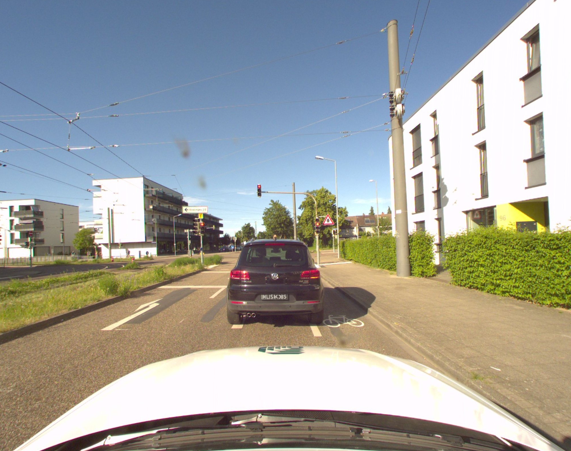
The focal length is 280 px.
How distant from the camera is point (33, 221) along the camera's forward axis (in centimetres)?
5677

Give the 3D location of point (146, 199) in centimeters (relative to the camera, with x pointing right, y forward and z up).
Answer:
(-2934, 5735, 526)

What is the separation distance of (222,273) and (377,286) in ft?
28.9

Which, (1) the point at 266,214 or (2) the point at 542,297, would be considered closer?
(2) the point at 542,297

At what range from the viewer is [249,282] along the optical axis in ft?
15.6

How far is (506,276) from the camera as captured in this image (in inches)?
261

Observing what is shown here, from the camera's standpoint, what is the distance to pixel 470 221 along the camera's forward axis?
523 inches

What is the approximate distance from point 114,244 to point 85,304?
6018 centimetres

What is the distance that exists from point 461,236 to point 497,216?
15.5 feet

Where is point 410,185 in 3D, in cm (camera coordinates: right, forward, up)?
(798, 1818, 248)

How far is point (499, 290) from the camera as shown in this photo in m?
6.83

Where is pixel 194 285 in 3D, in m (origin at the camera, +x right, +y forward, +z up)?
(-3.49, 10.32, -2.25)

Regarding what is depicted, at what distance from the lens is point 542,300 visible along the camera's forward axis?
18.1 ft

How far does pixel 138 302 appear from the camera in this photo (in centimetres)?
735

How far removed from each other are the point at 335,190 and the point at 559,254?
62.3ft

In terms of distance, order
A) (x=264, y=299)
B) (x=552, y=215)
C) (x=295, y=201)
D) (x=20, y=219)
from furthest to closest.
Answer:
(x=20, y=219), (x=295, y=201), (x=552, y=215), (x=264, y=299)

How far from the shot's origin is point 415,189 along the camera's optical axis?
18.0 metres

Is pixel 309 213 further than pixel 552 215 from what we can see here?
Yes

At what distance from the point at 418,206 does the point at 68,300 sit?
701 inches

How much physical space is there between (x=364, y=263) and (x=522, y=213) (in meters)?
8.10

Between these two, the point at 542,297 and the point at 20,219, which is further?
the point at 20,219

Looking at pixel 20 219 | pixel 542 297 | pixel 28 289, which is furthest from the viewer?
pixel 20 219

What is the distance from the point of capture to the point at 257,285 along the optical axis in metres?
4.78
